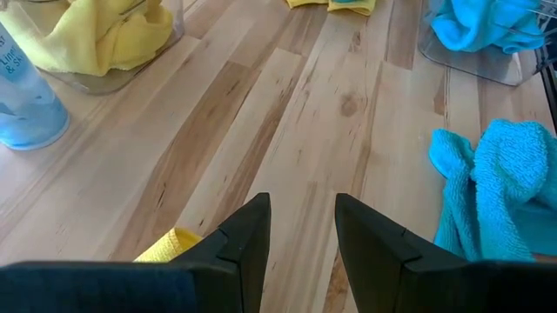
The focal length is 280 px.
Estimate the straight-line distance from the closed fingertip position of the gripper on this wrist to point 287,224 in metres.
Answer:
0.14

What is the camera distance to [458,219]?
245mm

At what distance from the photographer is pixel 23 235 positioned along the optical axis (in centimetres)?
21.1

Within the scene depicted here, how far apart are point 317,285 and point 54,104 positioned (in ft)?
0.89

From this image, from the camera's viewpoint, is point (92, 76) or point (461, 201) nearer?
point (461, 201)

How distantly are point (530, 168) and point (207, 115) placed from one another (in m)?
0.28

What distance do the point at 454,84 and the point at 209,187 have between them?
336 mm

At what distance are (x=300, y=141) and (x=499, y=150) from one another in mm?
171

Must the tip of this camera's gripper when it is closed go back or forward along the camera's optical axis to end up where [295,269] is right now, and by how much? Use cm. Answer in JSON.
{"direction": "forward", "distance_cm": 11.4}

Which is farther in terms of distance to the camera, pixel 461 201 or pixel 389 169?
pixel 389 169

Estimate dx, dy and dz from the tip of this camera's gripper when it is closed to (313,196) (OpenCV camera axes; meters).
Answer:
(0.020, 0.016, 0.149)

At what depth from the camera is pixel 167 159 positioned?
0.26 meters

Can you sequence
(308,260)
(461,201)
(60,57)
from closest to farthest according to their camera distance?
1. (308,260)
2. (461,201)
3. (60,57)

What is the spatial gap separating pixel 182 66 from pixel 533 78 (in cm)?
47.5

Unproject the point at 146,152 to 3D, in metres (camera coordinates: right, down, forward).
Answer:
(-0.123, -0.006, 0.260)

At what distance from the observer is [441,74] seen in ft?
1.22

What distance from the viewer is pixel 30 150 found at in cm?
24.6

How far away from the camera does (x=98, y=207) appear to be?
0.23 metres

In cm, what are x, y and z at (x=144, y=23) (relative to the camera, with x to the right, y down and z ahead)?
(-14.7, -14.7, 30.3)

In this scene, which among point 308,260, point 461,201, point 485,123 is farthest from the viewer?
point 485,123

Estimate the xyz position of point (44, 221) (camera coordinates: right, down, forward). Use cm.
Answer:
(-18.4, 4.9, 21.8)

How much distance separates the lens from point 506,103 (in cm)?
36.0

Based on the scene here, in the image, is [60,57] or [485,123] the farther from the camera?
[485,123]

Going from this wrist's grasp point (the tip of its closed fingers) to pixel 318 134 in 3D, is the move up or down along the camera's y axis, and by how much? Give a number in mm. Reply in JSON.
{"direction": "up", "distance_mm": 45}

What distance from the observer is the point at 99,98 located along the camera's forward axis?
0.930 feet

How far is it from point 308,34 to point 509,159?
27.4 centimetres

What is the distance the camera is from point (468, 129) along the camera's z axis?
0.33 metres
